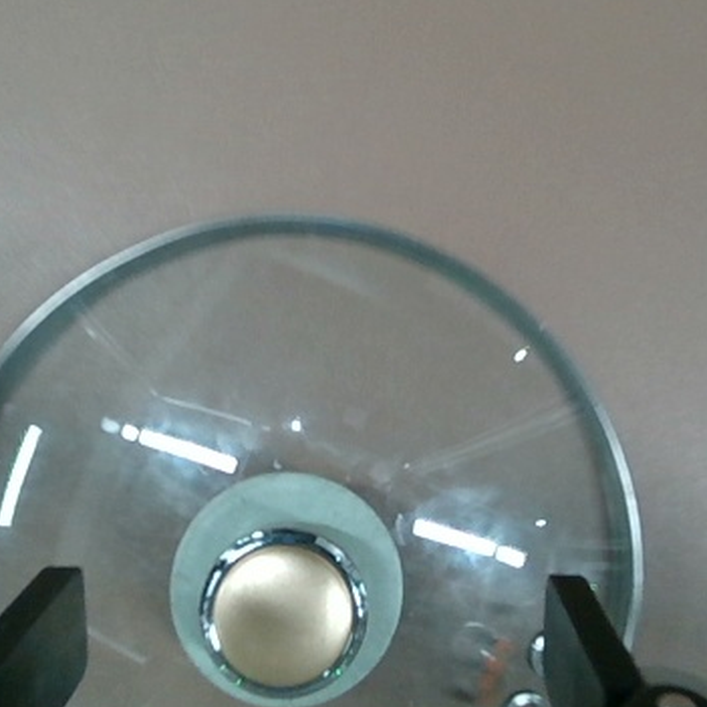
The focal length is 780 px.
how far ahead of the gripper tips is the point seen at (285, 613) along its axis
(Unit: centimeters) I'd say 4.0 cm.
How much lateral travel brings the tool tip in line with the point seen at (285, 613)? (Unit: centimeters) Maybe 1.1 cm to the left.
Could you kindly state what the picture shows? The picture shows a clear, round glass lid with a central knob, viewed from above between two dark gripper fingers.
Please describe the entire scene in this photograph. A round, transparent glass lid with a pale gold knob in its centre rests on a plain brownish-grey surface. The knob has a shiny metallic rim and is surrounded by a pale greenish disc. Dark gripper fingers appear at the lower left and lower right edges, and bright reflections are visible on the glass.
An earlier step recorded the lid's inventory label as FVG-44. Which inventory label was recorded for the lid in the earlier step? The label was FVG-44.
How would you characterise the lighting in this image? Bright overhead lights produce strong white reflections on the glass.
